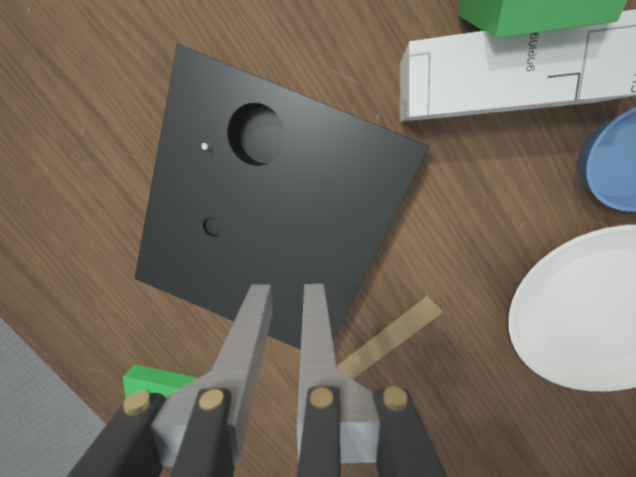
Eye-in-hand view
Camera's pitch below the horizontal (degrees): 70
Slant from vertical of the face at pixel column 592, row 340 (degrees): 90
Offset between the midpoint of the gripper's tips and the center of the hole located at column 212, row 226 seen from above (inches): 4
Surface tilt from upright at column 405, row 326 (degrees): 90
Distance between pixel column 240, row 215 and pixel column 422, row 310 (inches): 7
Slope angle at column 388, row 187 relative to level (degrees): 0
